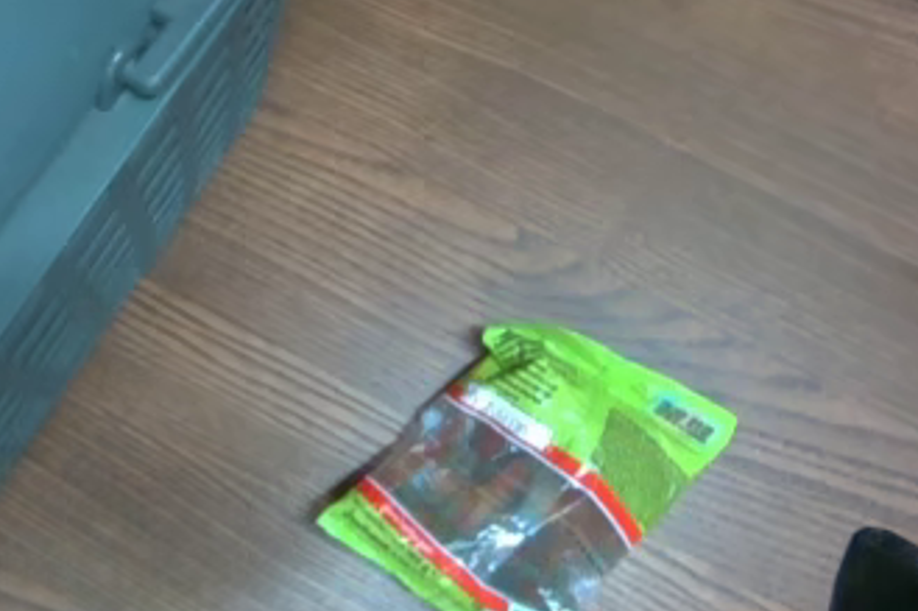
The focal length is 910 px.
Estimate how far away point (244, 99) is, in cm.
43.5
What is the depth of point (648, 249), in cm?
51.4
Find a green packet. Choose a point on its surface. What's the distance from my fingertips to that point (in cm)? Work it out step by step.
Where the fingertips would meet: pixel (331, 581), depth: about 9.5 cm
Green packet: pixel (548, 456), depth: about 44.3 cm
Forward = object depth - fingertip depth = 44.3 - 9.5 = 34.8 cm
Right of the fingertips: about 10.2 cm
Down from the fingertips: about 6.2 cm
Total distance = sqrt(forward^2 + right^2 + down^2) = sqrt(34.8^2 + 10.2^2 + 6.2^2) = 36.8 cm
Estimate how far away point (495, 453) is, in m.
0.452
